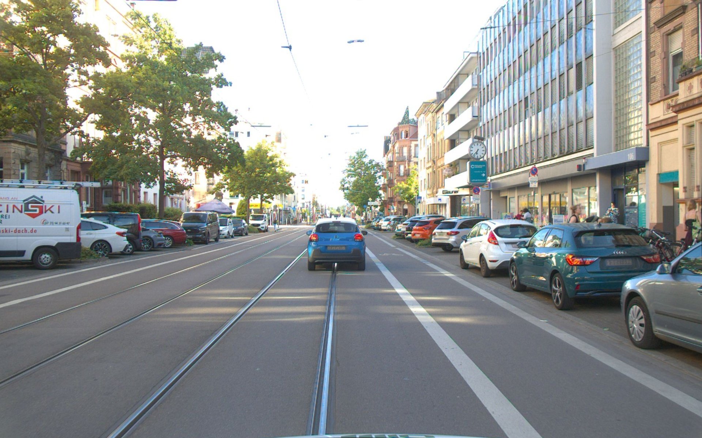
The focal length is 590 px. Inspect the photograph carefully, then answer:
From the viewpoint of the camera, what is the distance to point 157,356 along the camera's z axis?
654 centimetres

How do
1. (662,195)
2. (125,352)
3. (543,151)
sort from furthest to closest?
(543,151), (662,195), (125,352)

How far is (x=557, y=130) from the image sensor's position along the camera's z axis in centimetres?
3381

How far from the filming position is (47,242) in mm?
18198

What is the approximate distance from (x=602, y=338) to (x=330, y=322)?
3.70 meters

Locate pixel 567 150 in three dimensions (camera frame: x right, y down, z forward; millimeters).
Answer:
(11669, -3445, 32708)

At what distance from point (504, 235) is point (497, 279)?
123 centimetres

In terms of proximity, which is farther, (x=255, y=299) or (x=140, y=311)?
(x=255, y=299)

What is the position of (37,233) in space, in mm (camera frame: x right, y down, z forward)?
(-9777, 518, 18086)

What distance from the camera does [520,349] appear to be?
272 inches

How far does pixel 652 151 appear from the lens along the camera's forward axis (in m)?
23.7

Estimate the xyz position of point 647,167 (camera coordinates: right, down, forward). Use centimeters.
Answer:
(1195, -189, 2426)

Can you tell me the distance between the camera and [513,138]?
140 feet

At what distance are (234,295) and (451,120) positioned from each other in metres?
58.5

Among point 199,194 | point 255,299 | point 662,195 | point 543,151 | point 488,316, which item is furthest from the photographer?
point 199,194

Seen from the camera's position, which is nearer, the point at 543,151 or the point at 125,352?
the point at 125,352

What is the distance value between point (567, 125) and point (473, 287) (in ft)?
73.8

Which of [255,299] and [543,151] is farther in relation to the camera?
[543,151]

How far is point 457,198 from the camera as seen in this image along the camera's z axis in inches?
2653

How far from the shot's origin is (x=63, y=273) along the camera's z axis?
16.9 metres

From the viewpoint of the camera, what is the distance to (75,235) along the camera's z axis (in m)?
18.7

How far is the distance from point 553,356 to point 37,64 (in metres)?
17.5

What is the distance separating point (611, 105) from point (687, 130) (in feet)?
32.0
